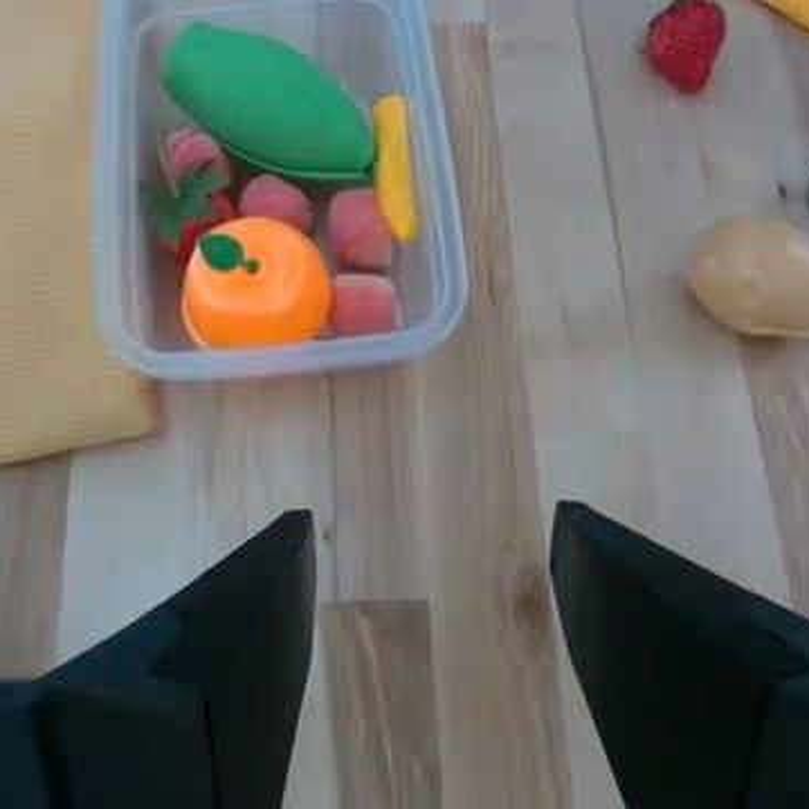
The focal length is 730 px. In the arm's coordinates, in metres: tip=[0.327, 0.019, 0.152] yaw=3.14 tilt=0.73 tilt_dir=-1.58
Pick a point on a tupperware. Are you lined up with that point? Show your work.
Tupperware: at (437, 268)
Spot straight below the gripper: (390, 636)
Offset right in the image ~ 0.016 m
Offset up in the image ~ 0.116 m
Image right, in the arm's axes = (cos(yaw), sin(yaw)) = (cos(3.14), sin(3.14)) = (-1.000, 0.002)
Image up, in the arm's axes = (-sin(yaw), cos(yaw)) = (-0.002, -1.000)
Move = offset right * image right + offset up * image up = 0.016 * (-1.000, 0.002) + 0.116 * (-0.002, -1.000) = (-0.016, -0.116) m
Goal = tip + move = (0.327, 0.019) + (-0.016, -0.116) = (0.311, -0.097) m
Distance to move = sqrt((-0.016)**2 + (-0.116)**2) = 0.117 m
Lined up (within 0.02 m)? 0.117 >= 0.02, so no
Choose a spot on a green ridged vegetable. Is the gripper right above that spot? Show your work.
Green ridged vegetable: at (270, 100)
Spot straight below the gripper: (390, 636)
Offset right in the image ~ -0.044 m
Offset up in the image ~ 0.190 m
Image right, in the arm's axes = (cos(yaw), sin(yaw)) = (cos(3.14), sin(3.14)) = (-1.000, 0.002)
Image up, in the arm's axes = (-sin(yaw), cos(yaw)) = (-0.002, -1.000)
Move = offset right * image right + offset up * image up = -0.044 * (-1.000, 0.002) + 0.190 * (-0.002, -1.000) = (0.044, -0.190) m
Goal = tip + move = (0.327, 0.019) + (0.044, -0.190) = (0.371, -0.171) m
Distance to move = sqrt(0.044**2 + (-0.190)**2) = 0.195 m
Lined up (within 0.02 m)? 0.195 >= 0.02, so no
